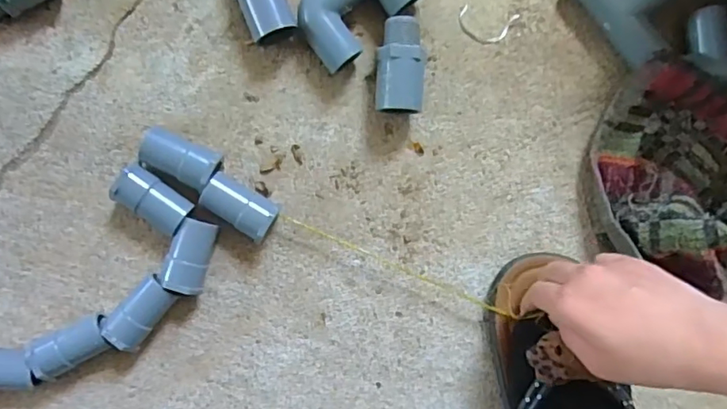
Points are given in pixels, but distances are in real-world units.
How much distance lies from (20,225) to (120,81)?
0.127 metres

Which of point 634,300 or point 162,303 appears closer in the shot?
point 634,300

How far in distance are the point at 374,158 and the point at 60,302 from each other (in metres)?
0.255

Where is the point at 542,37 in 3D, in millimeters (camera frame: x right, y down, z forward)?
(135, -126, 425)

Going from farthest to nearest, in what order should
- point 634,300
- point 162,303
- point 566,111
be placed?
point 566,111 → point 162,303 → point 634,300

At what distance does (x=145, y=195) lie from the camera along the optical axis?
14.75 inches

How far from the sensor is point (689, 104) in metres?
0.421

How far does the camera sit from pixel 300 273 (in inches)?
16.27

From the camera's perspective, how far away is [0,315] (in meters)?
0.391

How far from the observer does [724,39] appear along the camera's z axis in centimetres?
40.8

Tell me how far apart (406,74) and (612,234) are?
0.196 m

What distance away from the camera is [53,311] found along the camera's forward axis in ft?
1.300

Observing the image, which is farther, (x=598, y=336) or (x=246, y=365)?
(x=246, y=365)

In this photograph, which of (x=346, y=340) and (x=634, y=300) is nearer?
(x=634, y=300)

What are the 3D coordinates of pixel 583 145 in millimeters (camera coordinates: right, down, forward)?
(170, -45, 430)

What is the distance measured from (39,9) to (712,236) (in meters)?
0.495

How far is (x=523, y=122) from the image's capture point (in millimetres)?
426

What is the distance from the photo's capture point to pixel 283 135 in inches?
16.02

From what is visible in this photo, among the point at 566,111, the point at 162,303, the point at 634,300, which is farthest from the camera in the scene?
the point at 566,111

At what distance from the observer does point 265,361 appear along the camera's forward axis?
0.414 m

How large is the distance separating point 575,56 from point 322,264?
251mm

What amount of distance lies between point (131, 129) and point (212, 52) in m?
0.082

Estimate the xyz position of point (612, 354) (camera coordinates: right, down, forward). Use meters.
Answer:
(0.145, 0.088, 0.320)
